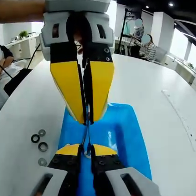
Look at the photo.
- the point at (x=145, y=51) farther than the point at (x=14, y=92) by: 62.3 inches
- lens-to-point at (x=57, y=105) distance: 8.8 inches
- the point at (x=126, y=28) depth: 56.1 inches
